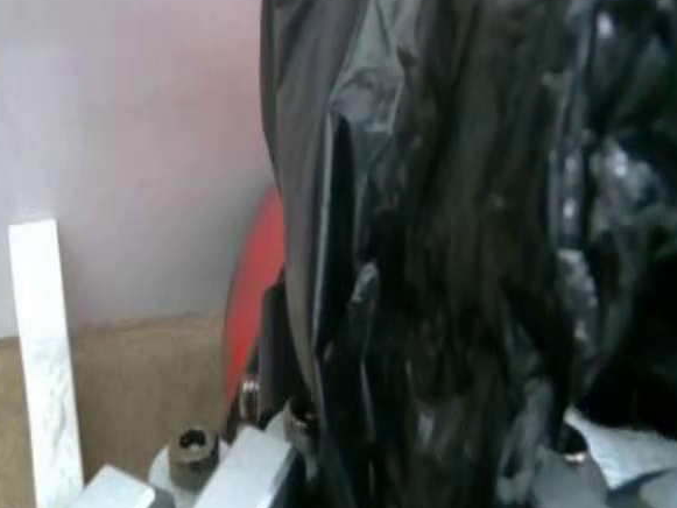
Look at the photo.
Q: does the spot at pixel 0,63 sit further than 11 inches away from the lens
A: no
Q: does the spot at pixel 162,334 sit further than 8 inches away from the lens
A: yes
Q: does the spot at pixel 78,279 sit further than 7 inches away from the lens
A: yes
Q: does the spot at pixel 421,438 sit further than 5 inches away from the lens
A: no
